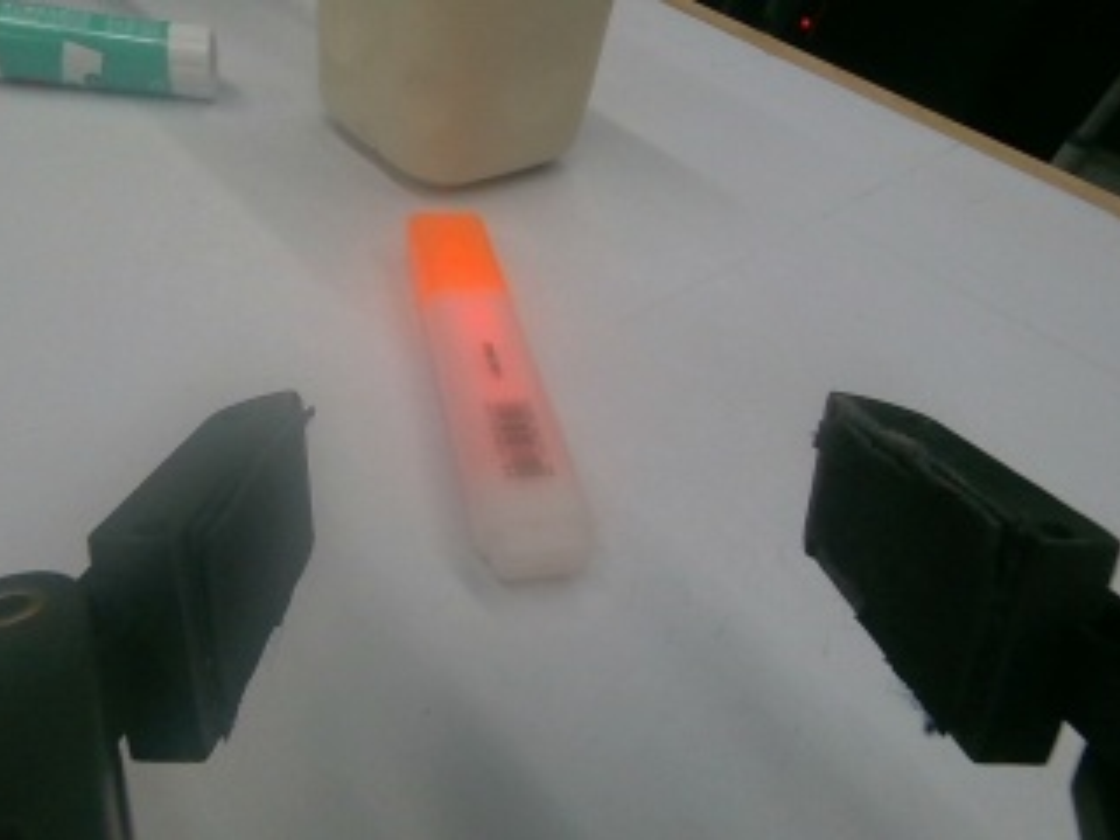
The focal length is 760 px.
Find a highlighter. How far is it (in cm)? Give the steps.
Location: (495, 397)
Opposite edges: (441, 412), (537, 380)
Size in pixels = √((537 - 441)² + (412 - 380)²) = 101 px
True size ≈ 2.4 cm
Depth = focal length · true size / size in pixels = 760 · 2.4 / 101 = 18.1 cm
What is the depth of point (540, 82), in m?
0.250
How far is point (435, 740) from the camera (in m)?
0.134
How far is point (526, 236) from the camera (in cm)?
25.6
